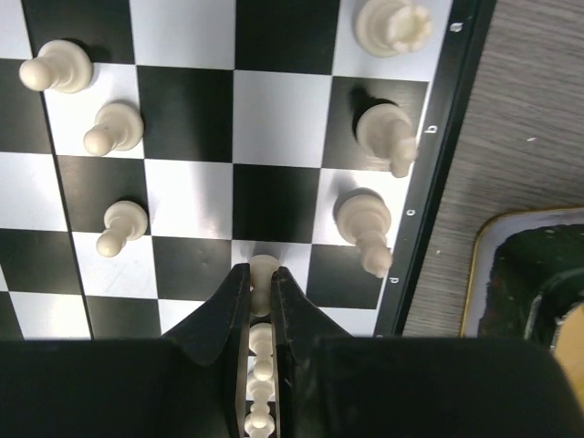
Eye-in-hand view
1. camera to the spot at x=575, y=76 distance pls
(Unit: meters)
0.148
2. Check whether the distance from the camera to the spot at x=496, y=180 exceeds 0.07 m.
yep
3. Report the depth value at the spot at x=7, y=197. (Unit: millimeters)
141
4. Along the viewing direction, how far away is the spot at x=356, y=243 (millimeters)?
135
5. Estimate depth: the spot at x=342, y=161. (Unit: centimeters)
14.2
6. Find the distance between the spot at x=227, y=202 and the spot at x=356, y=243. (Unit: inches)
1.9
